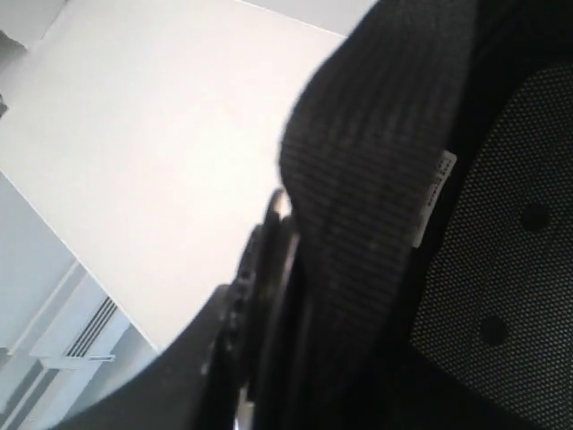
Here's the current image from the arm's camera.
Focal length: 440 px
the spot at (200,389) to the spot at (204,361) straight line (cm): 0.9
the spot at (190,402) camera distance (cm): 6.7
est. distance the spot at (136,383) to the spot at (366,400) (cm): 3.9
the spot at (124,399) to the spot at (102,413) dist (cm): 0.4
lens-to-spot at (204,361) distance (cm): 8.1
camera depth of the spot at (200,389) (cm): 7.2
